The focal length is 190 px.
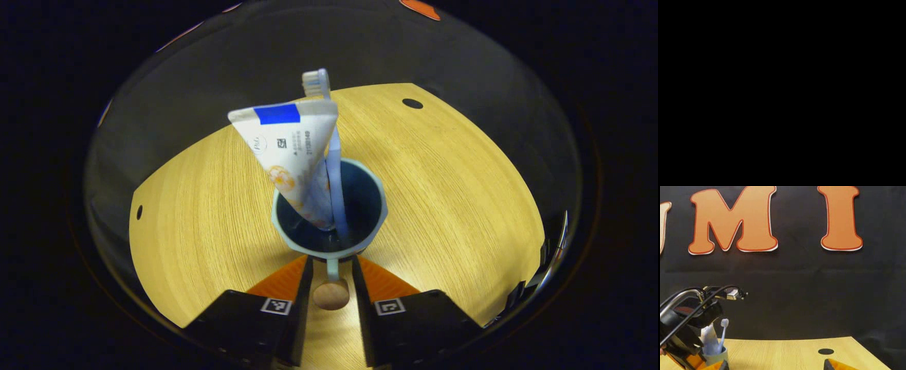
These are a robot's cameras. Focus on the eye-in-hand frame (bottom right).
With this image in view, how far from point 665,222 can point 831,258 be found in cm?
72.1

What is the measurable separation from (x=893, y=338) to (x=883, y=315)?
0.136 meters

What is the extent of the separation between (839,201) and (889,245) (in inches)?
10.44

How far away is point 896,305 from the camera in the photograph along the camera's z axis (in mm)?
629

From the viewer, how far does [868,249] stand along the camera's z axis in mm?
619

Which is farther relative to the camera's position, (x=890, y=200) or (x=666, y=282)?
(x=666, y=282)

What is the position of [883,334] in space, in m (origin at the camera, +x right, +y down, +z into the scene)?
(0.412, 0.257, 0.644)

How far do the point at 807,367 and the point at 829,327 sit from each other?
0.791 ft

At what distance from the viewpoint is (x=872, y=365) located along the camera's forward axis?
434 mm

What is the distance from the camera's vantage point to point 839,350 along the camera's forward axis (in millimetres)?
565

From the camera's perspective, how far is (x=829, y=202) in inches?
24.14

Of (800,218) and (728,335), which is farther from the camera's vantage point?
(728,335)

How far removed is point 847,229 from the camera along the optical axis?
61.5 cm

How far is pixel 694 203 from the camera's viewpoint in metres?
0.654

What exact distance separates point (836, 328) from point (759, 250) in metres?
0.442

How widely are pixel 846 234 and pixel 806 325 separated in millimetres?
408

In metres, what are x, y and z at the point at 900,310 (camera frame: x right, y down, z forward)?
(0.472, 0.143, 0.627)

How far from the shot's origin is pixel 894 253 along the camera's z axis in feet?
2.008

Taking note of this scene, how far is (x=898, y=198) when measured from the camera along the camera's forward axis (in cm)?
59.2

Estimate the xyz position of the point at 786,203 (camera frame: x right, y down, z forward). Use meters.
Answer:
(0.016, -0.309, 0.626)
